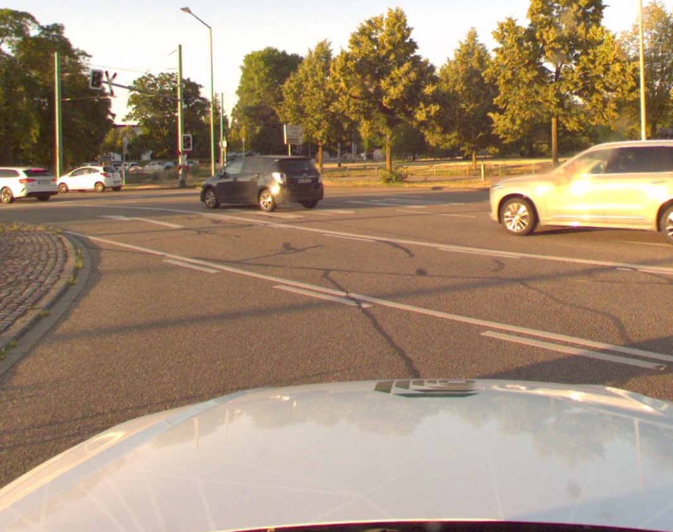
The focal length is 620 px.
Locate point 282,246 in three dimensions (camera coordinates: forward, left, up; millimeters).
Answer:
(10789, 857, 348)

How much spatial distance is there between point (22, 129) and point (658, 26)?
43.7 meters

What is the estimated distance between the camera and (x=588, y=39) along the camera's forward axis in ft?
76.1

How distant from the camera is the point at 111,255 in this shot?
10417 mm

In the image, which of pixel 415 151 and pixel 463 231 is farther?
pixel 415 151

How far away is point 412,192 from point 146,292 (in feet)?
64.2

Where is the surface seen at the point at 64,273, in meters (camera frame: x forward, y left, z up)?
(8.57, 3.39, -0.03)

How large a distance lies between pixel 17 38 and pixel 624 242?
49638mm

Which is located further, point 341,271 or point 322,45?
point 322,45

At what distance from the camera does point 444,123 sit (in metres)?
32.6

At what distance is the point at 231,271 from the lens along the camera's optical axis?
855cm

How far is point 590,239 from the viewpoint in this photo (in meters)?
10.6

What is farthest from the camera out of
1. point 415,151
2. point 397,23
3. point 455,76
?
point 415,151

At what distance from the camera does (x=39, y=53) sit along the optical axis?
49.0 meters

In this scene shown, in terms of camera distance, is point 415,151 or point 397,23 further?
point 415,151

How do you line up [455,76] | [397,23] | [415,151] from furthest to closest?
[415,151]
[455,76]
[397,23]

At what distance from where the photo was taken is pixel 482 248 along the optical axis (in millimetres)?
9889

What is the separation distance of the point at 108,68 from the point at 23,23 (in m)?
24.7

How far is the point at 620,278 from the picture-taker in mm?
7193

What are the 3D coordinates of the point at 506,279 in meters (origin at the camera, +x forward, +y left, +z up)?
(7.49, -2.11, -0.17)

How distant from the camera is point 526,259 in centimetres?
880

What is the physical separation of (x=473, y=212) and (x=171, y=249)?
8.20m

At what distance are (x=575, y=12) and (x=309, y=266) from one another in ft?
65.3
